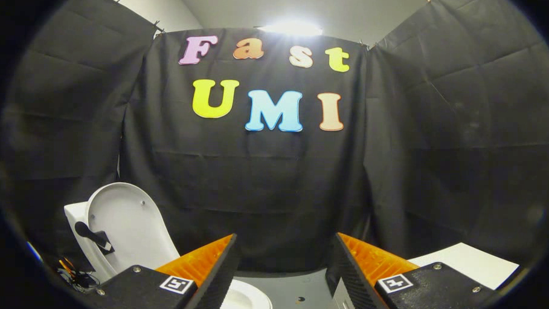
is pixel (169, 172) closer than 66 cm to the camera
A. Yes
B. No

B. No

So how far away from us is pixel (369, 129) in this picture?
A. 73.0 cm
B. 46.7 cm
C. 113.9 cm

C. 113.9 cm

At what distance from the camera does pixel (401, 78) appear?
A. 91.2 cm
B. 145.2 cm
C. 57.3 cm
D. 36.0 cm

A. 91.2 cm

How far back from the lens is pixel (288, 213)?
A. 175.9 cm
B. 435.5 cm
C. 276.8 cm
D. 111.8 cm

D. 111.8 cm

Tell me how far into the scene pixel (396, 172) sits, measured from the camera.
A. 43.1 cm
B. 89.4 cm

B. 89.4 cm

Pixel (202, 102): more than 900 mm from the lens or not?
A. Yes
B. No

A. Yes

